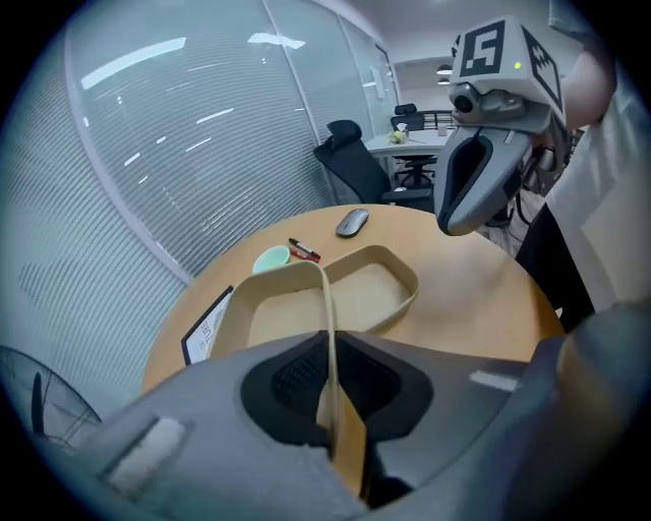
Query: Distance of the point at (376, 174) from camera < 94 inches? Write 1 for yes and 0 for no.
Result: 1
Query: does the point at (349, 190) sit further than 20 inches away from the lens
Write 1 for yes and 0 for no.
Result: 1
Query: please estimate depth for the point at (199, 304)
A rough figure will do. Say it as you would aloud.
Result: fourteen inches
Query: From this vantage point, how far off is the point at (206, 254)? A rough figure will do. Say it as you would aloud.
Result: twenty-three inches
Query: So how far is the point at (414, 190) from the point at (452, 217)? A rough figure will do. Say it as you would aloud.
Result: twenty-five inches
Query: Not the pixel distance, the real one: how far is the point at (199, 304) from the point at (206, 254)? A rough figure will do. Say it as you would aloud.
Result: twelve inches
